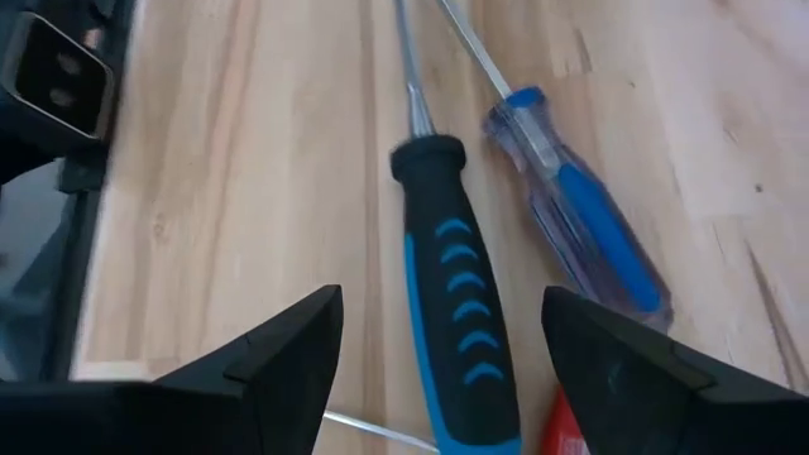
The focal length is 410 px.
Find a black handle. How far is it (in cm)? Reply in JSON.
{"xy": [456, 311], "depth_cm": 13.7}
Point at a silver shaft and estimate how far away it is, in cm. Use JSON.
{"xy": [408, 54], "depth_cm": 20.8}
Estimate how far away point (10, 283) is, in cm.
19.5
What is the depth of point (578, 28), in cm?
20.2
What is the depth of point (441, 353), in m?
0.13
